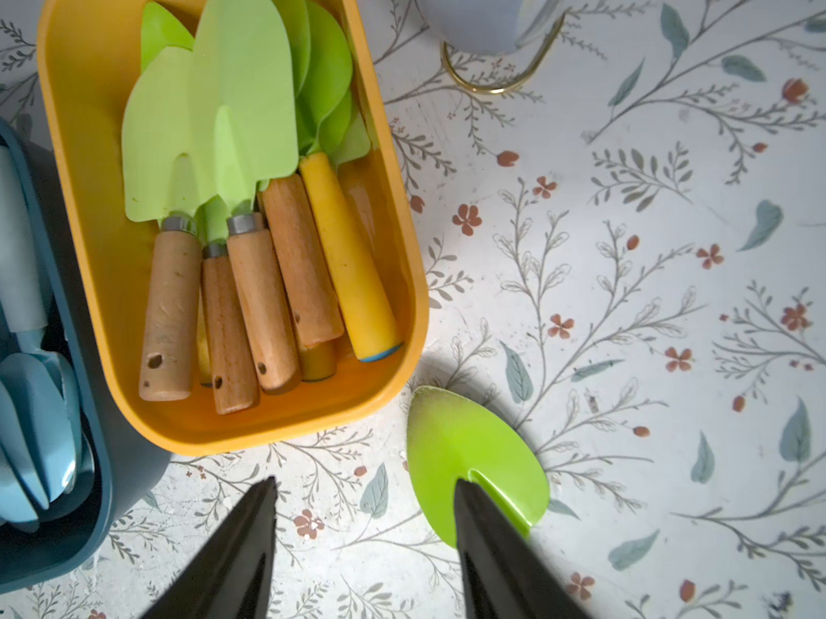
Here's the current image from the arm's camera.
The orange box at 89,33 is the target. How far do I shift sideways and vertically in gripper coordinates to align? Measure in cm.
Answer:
Left: 15.6 cm, up: 12.7 cm
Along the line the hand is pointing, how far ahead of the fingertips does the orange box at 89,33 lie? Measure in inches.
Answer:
Around 6.6 in
